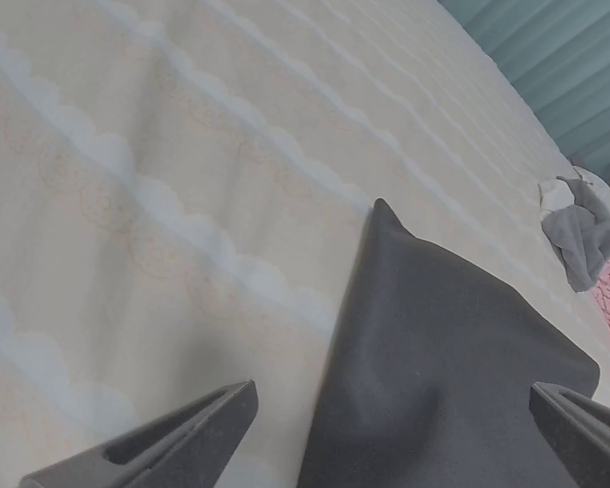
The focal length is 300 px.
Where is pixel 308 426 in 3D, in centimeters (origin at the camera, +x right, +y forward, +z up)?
(-0.2, 11.5, -7.6)

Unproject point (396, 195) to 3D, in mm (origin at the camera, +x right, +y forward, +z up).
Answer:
(64, 205, 35)

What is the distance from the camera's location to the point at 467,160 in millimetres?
298

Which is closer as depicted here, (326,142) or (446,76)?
(326,142)

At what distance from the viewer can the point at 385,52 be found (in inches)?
12.22

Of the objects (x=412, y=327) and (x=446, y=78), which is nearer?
(x=412, y=327)

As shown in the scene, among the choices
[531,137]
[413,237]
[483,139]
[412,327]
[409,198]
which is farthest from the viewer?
[531,137]

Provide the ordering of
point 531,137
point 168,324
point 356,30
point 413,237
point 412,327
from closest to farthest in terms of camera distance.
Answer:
point 168,324 → point 412,327 → point 413,237 → point 356,30 → point 531,137

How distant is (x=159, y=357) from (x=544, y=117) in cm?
174.6

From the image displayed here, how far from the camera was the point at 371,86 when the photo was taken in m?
0.255

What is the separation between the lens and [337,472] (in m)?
0.103

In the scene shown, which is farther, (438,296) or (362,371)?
(438,296)

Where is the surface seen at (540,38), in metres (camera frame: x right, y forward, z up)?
(0.976, 0.889, 0.954)

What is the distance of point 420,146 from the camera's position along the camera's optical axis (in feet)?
0.829

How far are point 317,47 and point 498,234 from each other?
0.833 feet

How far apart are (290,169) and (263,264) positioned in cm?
6.0

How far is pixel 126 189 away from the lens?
4.85 inches

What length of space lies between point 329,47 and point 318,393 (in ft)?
0.903

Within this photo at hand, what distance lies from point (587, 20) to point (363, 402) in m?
1.643

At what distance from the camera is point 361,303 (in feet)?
0.479

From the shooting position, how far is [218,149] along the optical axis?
0.153 meters

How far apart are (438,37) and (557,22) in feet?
3.238

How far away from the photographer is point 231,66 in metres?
0.180
